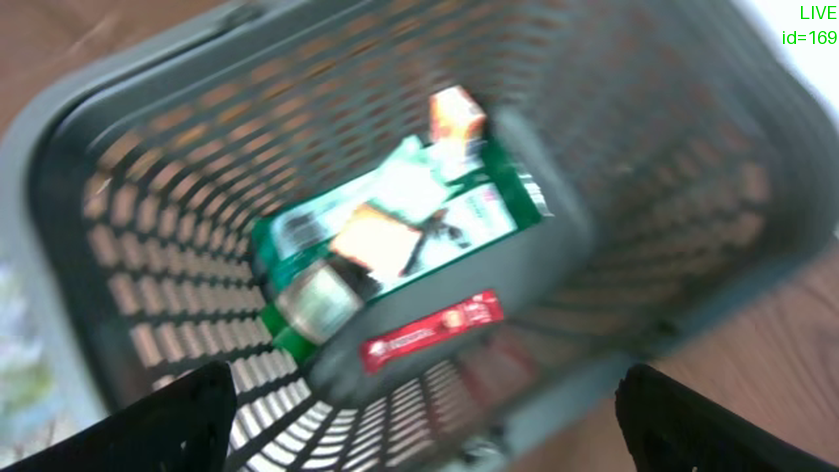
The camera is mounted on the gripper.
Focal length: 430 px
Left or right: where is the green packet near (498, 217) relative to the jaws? Right
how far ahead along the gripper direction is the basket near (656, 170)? Approximately 28.3 cm
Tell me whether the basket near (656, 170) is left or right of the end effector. Right
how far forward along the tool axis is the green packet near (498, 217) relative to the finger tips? Approximately 37.1 cm
